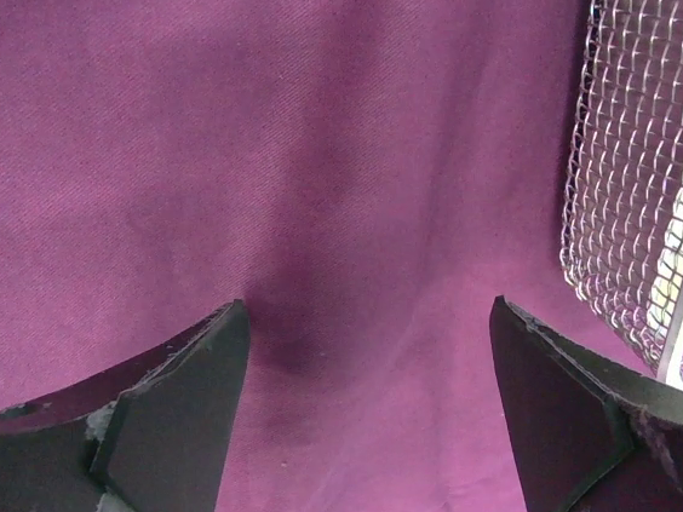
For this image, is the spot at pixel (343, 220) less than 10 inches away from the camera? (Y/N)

Y

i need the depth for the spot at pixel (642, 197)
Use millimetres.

152

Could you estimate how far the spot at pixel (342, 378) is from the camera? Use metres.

0.196

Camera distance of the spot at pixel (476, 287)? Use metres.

0.203

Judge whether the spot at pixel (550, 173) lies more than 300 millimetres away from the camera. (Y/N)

N

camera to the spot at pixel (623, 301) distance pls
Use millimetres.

173

